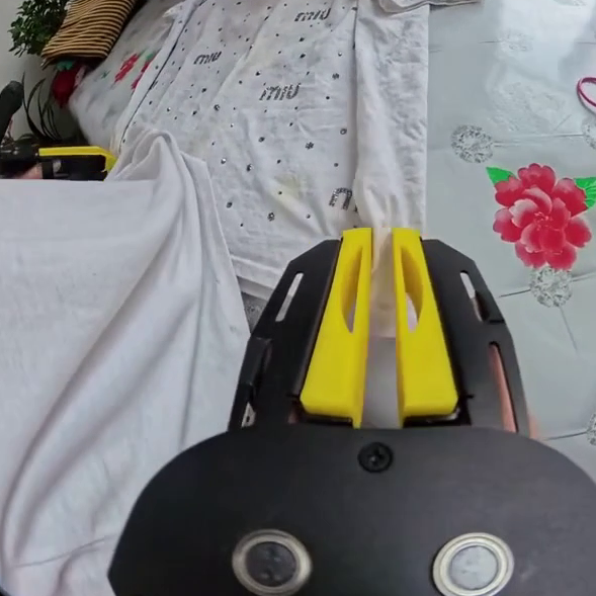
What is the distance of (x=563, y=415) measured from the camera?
0.116m

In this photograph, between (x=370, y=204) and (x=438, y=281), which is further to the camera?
(x=370, y=204)

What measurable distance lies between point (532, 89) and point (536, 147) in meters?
0.054

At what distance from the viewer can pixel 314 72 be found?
195 mm

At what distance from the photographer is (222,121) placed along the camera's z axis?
0.231 metres

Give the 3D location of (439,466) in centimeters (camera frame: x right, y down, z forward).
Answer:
(2.4, 3.3, 4.5)

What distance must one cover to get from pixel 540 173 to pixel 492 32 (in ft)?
0.471

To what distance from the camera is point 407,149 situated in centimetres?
15.6

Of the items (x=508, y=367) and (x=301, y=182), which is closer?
(x=508, y=367)

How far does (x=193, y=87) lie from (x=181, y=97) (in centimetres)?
1.9

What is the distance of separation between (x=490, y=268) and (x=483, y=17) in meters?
0.233

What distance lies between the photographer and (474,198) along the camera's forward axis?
5.70 inches

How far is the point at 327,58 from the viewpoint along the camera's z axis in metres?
0.191

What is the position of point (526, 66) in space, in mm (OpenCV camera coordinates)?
(168, -173, 118)

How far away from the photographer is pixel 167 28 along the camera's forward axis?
0.334m

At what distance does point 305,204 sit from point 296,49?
0.171m

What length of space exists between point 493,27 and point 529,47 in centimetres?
3.9

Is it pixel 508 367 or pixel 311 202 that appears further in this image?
pixel 311 202

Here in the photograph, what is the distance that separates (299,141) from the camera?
195mm

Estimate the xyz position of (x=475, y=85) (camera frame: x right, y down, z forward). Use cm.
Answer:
(12.4, -15.3, 13.9)

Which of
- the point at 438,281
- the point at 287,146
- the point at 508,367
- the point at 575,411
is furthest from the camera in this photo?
the point at 287,146

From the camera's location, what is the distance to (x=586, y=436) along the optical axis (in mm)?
107

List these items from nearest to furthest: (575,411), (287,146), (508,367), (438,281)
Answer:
(508,367) < (438,281) < (575,411) < (287,146)
